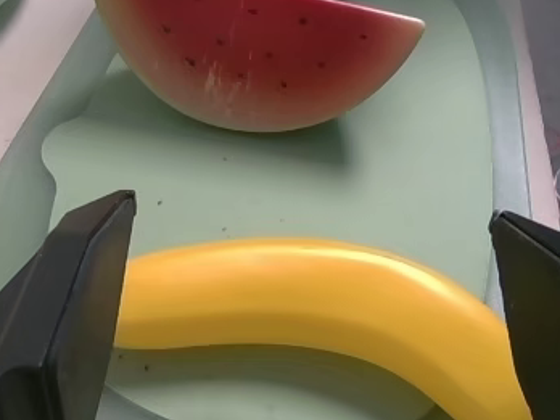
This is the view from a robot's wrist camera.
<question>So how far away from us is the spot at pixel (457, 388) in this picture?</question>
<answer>Roughly 0.189 m.</answer>
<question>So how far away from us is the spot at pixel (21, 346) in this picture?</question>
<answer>Roughly 0.081 m.</answer>
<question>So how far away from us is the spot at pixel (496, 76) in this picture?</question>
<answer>Roughly 0.322 m.</answer>
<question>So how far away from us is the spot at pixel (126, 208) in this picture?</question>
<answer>Roughly 0.118 m.</answer>
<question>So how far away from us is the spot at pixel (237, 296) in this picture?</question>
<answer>Roughly 0.196 m.</answer>
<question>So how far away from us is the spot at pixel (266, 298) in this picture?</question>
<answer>Roughly 0.196 m.</answer>
